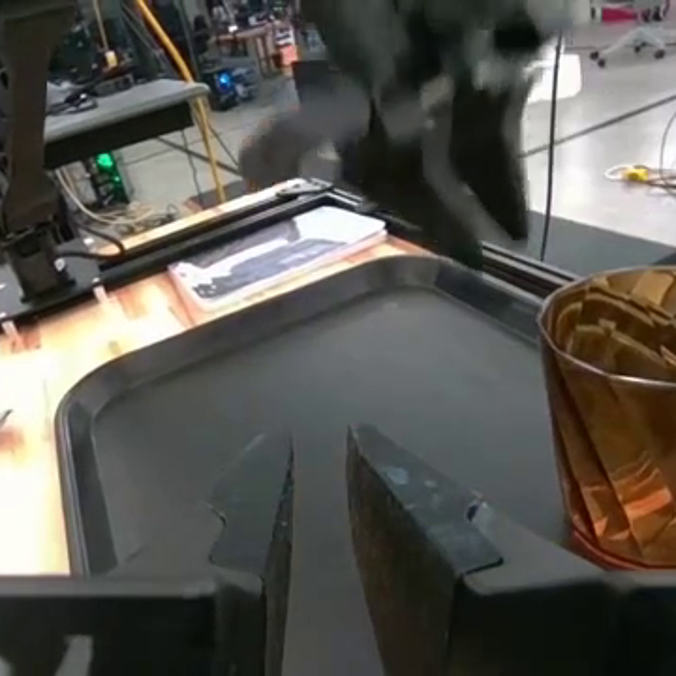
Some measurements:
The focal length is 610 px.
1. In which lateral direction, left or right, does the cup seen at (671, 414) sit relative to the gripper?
right
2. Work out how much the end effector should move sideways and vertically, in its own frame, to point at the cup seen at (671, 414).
right 13.3 cm, down 4.3 cm
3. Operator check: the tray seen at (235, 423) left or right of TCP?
left
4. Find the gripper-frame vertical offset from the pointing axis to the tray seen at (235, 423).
down 15.9 cm
